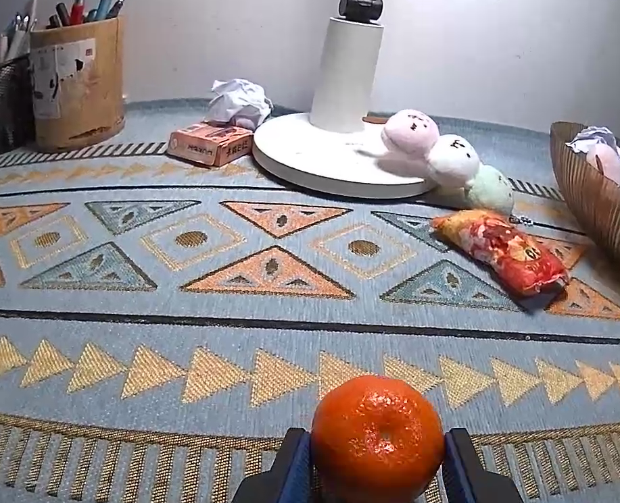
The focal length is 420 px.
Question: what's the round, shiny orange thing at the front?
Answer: it's an orange citrus fruit, like a mandarin.

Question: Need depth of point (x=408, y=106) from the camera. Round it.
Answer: 42 cm

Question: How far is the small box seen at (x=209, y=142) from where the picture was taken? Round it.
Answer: 31 cm

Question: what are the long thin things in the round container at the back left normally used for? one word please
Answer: writing

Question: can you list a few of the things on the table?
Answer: fruit, pen holder, small box, crumpled paper, plush balls, snack packet, lamp-like stand

